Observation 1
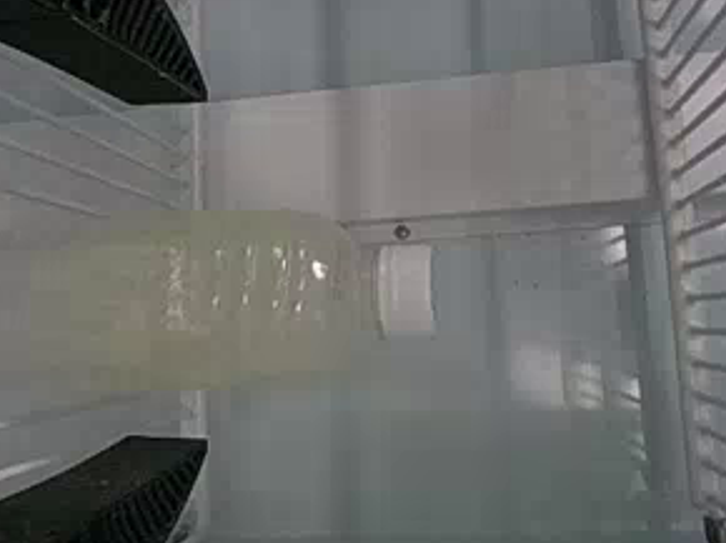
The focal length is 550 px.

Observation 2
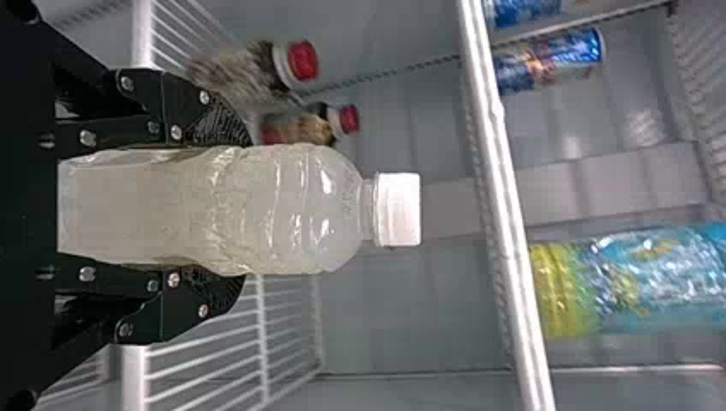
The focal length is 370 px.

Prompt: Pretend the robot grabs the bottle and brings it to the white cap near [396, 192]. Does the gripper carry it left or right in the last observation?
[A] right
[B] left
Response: A

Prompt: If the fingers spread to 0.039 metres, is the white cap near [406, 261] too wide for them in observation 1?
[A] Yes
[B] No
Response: B

